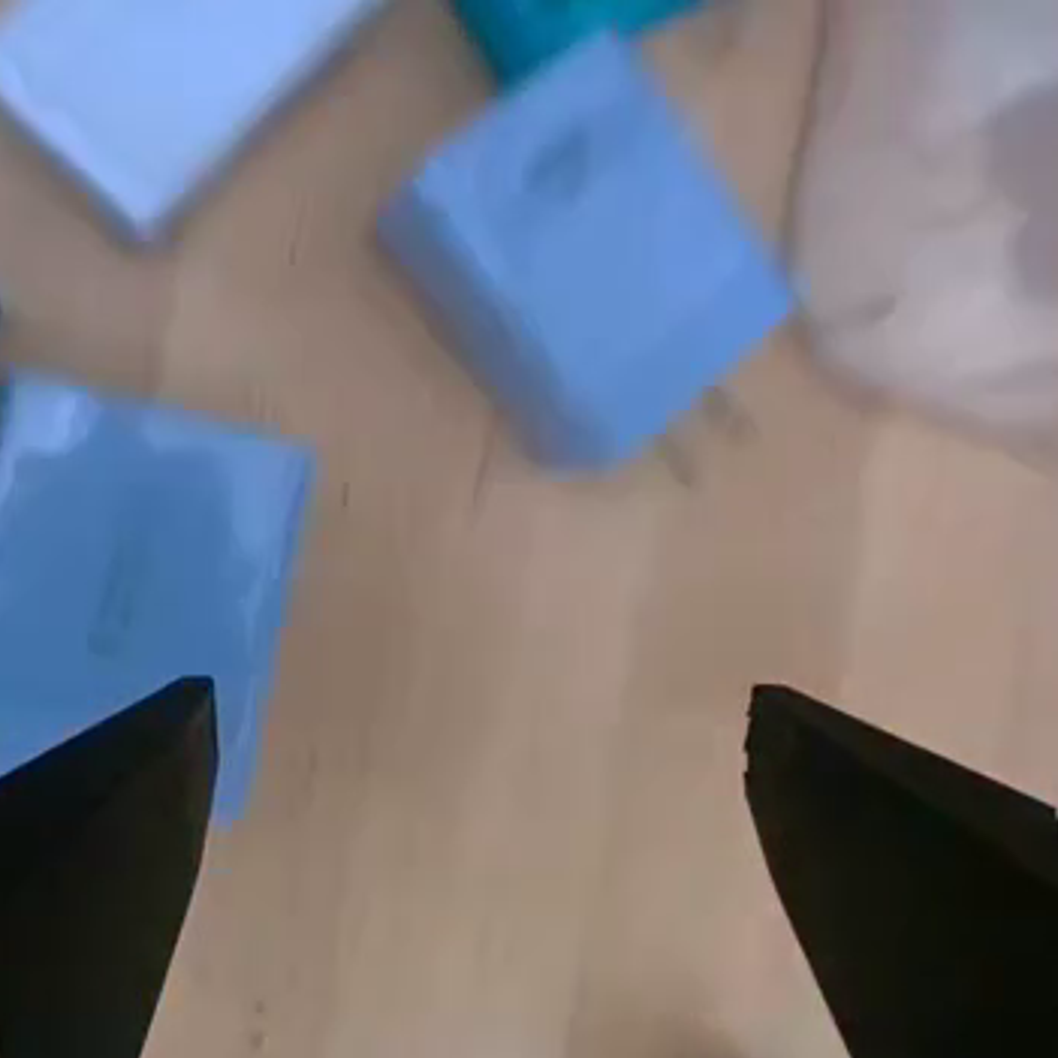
From where this photo was taken, how far away is the flat light-blue rectangle?

It's roughly 13.3 cm from the lens.

Not the length, the width: how wide is the light-blue cube?

Around 4.9 cm, I'd say.

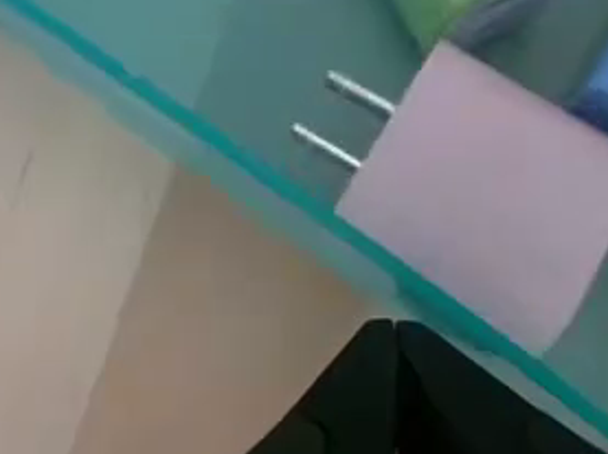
From where this photo was taken, how far away is the pink charger cube?

It's roughly 11.4 cm from the lens.

Not the length, the width: how wide is the pink charger cube?

Around 4.1 cm, I'd say.

